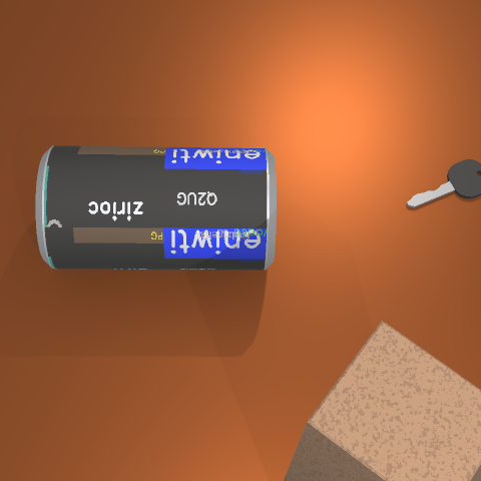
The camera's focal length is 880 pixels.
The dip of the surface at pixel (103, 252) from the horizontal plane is 71°.
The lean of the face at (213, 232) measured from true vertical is 41°.
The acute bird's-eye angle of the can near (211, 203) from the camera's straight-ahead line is 87°.
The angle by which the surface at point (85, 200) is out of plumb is 70°.
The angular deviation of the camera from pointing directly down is 25°.
